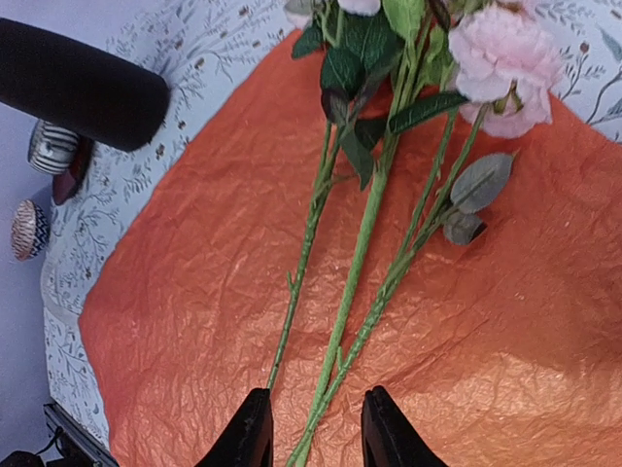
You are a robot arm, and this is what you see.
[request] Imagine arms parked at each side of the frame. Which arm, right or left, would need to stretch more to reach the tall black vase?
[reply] right
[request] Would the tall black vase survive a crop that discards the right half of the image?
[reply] yes
